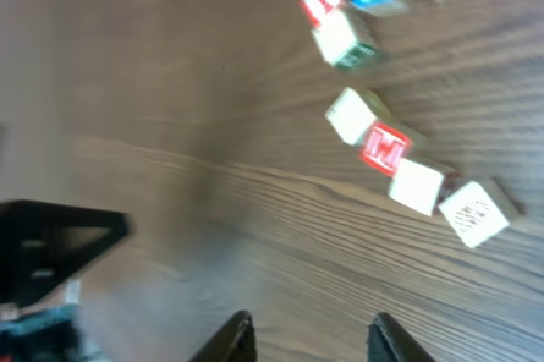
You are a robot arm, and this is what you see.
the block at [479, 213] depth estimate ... 9.1 in.
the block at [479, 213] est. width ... 1.4 in.
